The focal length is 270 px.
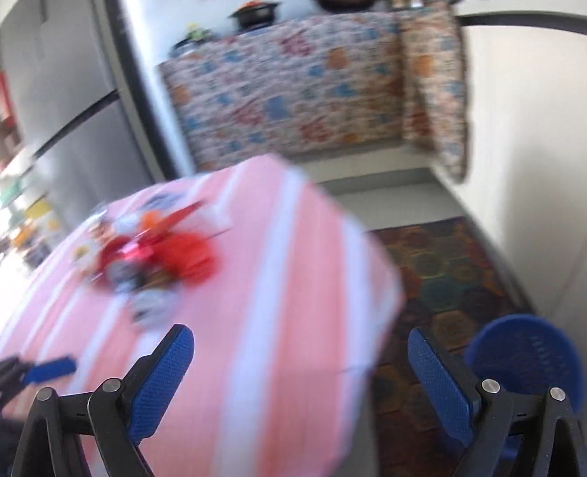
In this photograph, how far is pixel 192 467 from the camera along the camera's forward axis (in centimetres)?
11.1

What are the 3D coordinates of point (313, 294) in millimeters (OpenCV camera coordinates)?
(15, 42, 203)

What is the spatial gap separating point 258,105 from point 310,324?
0.893 meters

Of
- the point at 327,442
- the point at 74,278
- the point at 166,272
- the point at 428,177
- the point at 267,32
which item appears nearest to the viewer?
the point at 327,442

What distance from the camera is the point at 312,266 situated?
0.227 m

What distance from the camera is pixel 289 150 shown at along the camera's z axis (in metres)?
0.986

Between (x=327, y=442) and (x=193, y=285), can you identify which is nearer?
(x=327, y=442)

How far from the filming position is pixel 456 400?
6.1cm

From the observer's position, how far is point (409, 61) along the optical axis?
2.352 feet

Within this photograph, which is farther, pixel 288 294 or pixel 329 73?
pixel 329 73

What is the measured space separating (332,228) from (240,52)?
841 millimetres

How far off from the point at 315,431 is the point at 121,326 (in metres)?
0.205

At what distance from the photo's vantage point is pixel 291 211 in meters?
0.297

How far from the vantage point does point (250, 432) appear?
0.128 m

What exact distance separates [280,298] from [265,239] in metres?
0.077

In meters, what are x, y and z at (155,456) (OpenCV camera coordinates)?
(-0.092, 0.141, 0.117)

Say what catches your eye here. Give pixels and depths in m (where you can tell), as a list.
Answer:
- grey fridge [72,106]
- patterned rug [438,264]: 0.725 m
- blue basket [527,353]

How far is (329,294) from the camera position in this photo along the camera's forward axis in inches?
7.88
